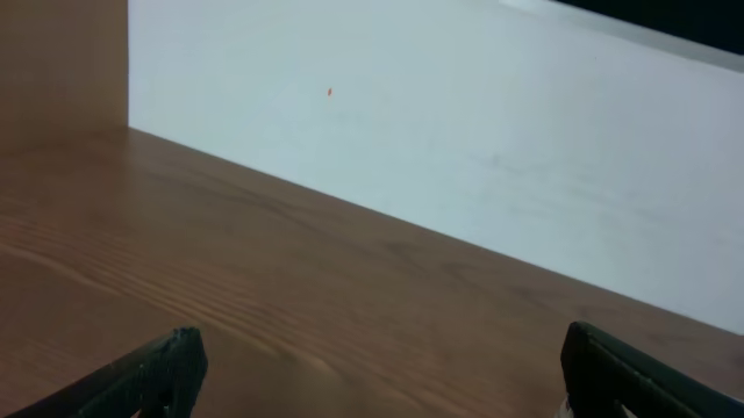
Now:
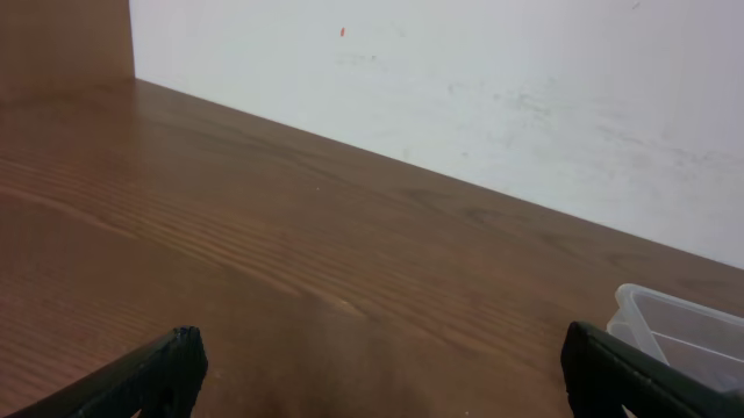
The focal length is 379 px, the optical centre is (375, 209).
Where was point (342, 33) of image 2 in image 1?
[329, 92]
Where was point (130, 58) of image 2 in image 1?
[125, 106]
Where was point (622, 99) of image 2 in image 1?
[588, 163]
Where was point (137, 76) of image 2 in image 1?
[130, 124]
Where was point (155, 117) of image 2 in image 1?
[146, 168]
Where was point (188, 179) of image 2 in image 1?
[175, 233]
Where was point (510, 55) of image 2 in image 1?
[485, 120]
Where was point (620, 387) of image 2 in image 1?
on the gripper
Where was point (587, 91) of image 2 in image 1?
[556, 155]
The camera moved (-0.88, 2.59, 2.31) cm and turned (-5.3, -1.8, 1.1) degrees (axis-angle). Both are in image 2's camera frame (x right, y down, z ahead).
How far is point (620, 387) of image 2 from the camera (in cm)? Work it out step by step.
Same point in image 1: it moves with the camera, so can't triangulate
Estimated depth ≈ 7.4 cm
